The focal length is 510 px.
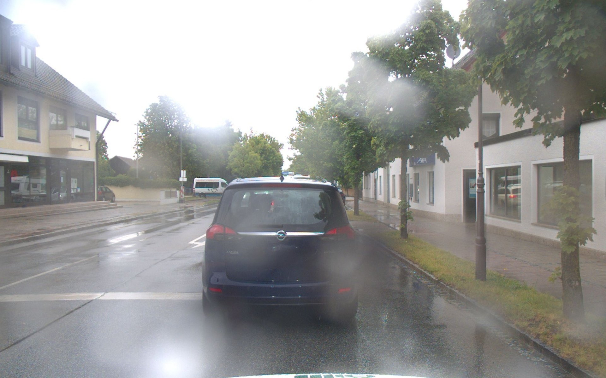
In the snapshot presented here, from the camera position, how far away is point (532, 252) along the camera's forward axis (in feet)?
38.6

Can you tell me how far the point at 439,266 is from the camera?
929 cm

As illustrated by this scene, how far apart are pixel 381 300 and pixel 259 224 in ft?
4.72

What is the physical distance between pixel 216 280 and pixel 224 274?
102 mm

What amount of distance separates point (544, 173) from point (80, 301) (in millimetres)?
12029

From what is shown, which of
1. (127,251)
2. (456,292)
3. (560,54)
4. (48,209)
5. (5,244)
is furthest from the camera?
(48,209)

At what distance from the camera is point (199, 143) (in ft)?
184

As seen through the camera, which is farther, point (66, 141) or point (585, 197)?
point (66, 141)

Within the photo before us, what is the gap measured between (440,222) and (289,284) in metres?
18.4

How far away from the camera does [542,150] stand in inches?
528

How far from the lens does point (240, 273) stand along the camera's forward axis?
17.2 ft

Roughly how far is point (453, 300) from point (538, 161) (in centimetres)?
790

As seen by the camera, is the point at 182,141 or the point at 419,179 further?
the point at 182,141

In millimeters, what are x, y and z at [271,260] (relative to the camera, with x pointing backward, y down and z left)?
(-5193, 725, 366)

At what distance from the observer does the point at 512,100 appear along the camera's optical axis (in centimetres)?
636

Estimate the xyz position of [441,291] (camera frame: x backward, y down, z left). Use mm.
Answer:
(-7838, 1546, -2046)

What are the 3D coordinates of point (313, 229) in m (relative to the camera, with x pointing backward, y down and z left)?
(-5.27, 0.43, -0.06)

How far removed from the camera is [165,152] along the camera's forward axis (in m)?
52.6

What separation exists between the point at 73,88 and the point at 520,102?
3674 cm

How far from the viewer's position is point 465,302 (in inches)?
277

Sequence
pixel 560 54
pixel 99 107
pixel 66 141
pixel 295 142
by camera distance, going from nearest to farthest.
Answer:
1. pixel 560 54
2. pixel 66 141
3. pixel 99 107
4. pixel 295 142

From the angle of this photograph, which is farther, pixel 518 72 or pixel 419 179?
pixel 419 179

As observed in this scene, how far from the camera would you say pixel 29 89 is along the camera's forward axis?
84.2ft
